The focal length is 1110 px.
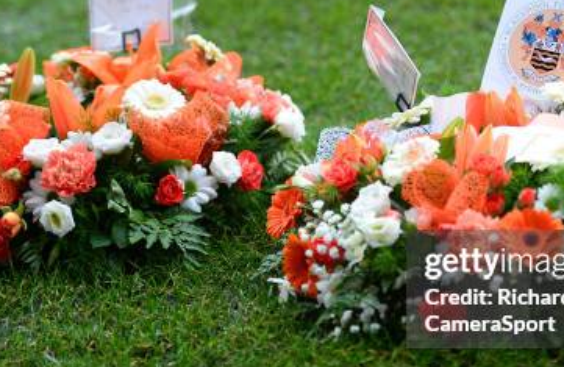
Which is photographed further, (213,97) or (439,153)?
(213,97)

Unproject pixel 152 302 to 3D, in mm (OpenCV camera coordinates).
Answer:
(-368, 338, 3182)

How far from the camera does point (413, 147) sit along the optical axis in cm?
291

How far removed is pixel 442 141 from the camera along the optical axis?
292 centimetres

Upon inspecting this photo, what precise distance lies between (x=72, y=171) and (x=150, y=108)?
13.7 inches

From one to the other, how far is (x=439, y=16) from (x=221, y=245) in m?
2.60

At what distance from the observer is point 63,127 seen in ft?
11.3

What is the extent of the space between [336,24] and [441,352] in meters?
3.23

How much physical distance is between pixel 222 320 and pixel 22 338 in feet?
1.82

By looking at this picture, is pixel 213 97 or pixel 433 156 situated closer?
pixel 433 156

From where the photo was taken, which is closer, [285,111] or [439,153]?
[439,153]

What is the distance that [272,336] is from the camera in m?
2.95

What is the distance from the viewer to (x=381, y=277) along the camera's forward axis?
9.20 ft

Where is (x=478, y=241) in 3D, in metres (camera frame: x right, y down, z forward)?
(0.48, 0.14, 2.68)

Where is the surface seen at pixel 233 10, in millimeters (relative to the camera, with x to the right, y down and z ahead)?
(-266, -955, 6148)

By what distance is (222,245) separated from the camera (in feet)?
11.3

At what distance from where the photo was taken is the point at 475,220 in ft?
8.76

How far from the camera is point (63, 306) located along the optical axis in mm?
3222

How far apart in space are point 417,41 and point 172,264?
2451 millimetres

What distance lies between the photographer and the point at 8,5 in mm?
6695

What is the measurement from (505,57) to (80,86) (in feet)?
4.86
